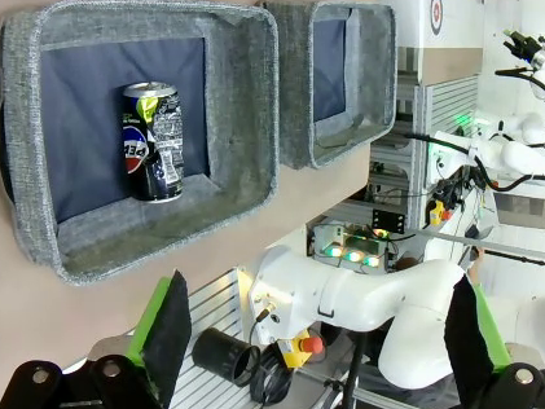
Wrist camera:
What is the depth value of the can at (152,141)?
About 43.5 cm.

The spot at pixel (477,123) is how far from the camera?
About 227.1 cm.

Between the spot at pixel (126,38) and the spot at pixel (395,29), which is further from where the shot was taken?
The spot at pixel (395,29).

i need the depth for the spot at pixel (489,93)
About 258.6 cm.

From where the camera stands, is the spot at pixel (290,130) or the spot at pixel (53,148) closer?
The spot at pixel (53,148).

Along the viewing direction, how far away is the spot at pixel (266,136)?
About 53.3 cm.

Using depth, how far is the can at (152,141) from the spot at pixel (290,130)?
About 21.5 cm.

